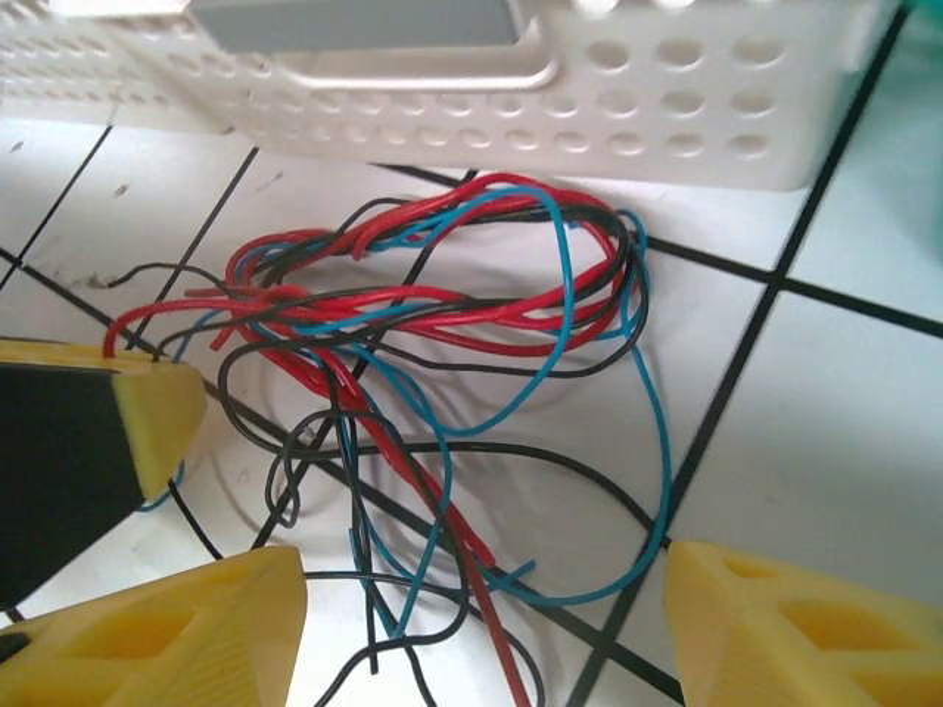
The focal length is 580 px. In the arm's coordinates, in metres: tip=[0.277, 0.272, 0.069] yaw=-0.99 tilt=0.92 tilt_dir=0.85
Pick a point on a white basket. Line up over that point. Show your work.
White basket: at (712, 92)
Going straight down, the gripper lands at: (561, 585)
Gap right in the image ≈ 0.050 m
Gap up in the image ≈ 0.095 m
Image right, in the arm's axes = (cos(yaw), sin(yaw)) = (cos(-0.99), sin(-0.99)) = (0.549, -0.836)
Image up, in the arm's axes = (-sin(yaw), cos(yaw)) = (0.836, 0.549)
Move = gap right × image right + gap up × image up = 0.050 × (0.549, -0.836) + 0.095 × (0.836, 0.549) = (0.107, 0.010) m
New position = tip + move = (0.277, 0.272) + (0.107, 0.010) = (0.384, 0.282) m
Length of the move = √(0.107² + 0.010²) = 0.107 m
Lined up before the move (within 0.02 m)? 0.107 ≥ 0.02, so no
